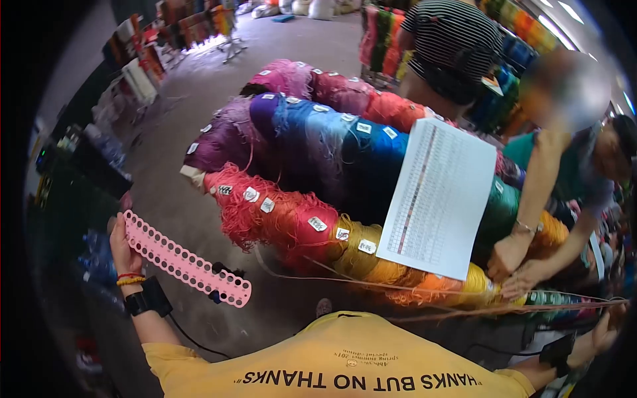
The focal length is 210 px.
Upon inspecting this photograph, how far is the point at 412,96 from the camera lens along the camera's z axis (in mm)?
836

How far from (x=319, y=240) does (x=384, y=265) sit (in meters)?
0.126

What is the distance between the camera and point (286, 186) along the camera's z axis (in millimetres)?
606

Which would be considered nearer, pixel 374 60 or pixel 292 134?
pixel 292 134

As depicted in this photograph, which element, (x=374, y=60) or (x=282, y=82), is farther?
(x=374, y=60)

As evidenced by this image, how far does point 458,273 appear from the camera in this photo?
1.130ft

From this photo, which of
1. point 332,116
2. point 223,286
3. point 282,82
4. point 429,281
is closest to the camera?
point 223,286

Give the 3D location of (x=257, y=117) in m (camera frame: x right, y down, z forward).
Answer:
(-0.174, -0.196, 0.410)

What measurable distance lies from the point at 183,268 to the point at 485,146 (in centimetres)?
64.2

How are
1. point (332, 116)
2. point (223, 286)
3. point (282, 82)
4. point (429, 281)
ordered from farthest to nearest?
point (282, 82)
point (332, 116)
point (429, 281)
point (223, 286)

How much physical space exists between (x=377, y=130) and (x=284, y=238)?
280mm

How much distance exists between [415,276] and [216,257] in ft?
4.535

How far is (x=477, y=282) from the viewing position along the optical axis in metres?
0.343

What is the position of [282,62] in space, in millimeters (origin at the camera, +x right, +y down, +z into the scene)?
(-155, -420, 485)

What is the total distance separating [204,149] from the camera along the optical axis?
13.61 inches

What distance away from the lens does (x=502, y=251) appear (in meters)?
0.329

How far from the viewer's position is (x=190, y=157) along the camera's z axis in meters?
0.339

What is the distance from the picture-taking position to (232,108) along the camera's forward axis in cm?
38.7

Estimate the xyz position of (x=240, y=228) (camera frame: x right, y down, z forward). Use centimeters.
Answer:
(-18.4, 4.8, 36.8)

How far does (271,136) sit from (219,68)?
2614 mm

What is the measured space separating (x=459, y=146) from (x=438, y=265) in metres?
0.246

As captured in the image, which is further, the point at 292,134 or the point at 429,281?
the point at 292,134

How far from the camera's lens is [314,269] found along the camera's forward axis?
0.905 m
